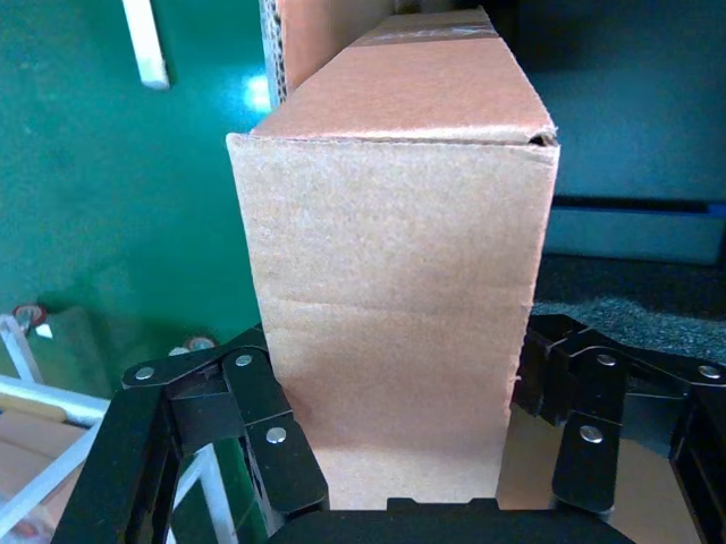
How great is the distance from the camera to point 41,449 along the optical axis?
3.733ft

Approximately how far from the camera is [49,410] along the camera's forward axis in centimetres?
122.1

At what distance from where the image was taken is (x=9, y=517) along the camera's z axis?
3.212 ft

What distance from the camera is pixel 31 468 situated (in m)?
1.095

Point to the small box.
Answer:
(391, 296)

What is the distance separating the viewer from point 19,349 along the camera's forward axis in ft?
5.566

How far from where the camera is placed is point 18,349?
169.7 cm
